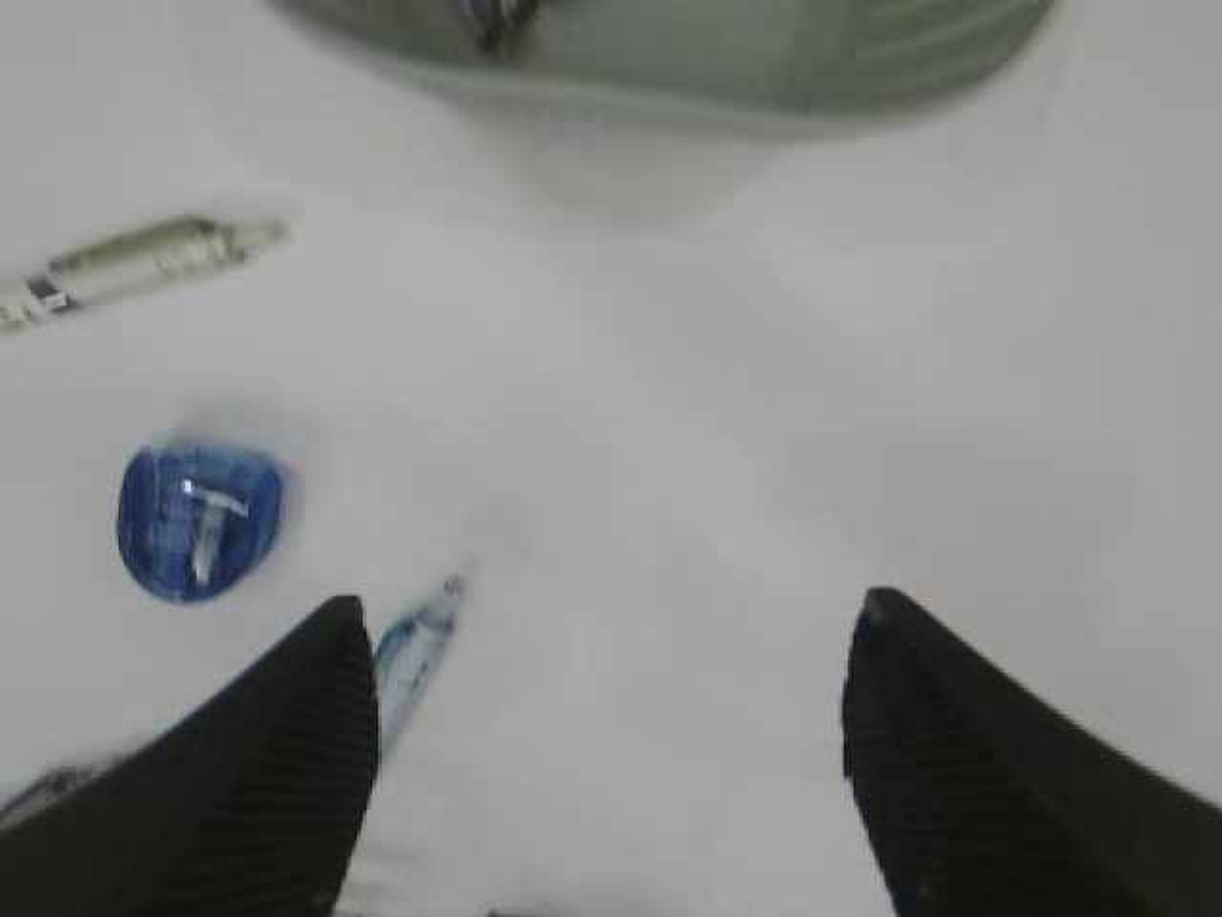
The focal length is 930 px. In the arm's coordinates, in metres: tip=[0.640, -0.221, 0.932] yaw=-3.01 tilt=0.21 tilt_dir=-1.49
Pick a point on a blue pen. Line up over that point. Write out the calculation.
Blue pen: pixel (413, 644)
Spot straight below the gripper: (591, 407)
Offset right in the picture ≈ -0.049 m
Offset up in the picture ≈ -0.063 m
Picture right, in the arm's axes = (cos(yaw), sin(yaw)) = (cos(-3.01), sin(-3.01)) = (-0.991, -0.131)
Picture up, in the arm's axes = (-sin(yaw), cos(yaw)) = (0.131, -0.991)
Move = offset right * picture right + offset up * picture up = -0.049 * (-0.991, -0.131) + (-0.063) * (0.131, -0.991) = (0.040, 0.069) m
Target = tip + move = (0.640, -0.221) + (0.040, 0.069) = (0.680, -0.152) m
Distance to move = sqrt(0.040^2 + 0.069^2) = 0.080 m
Lined up already (within 0.02 m)? 0.080 >= 0.02, so no
